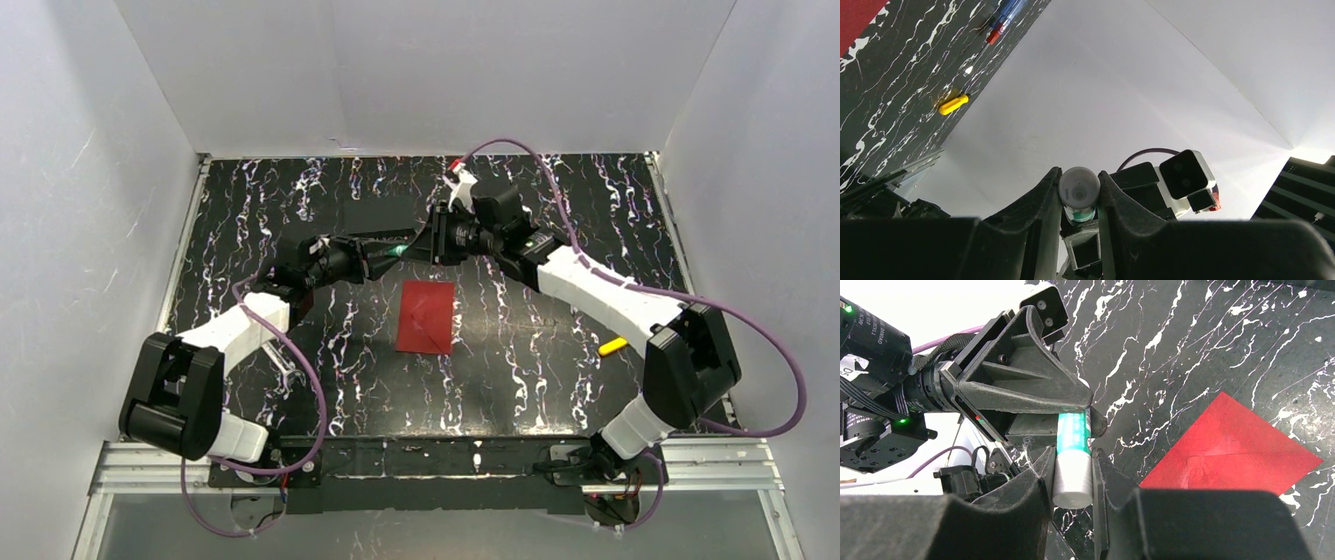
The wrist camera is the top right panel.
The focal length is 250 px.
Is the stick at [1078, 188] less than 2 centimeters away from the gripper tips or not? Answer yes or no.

no

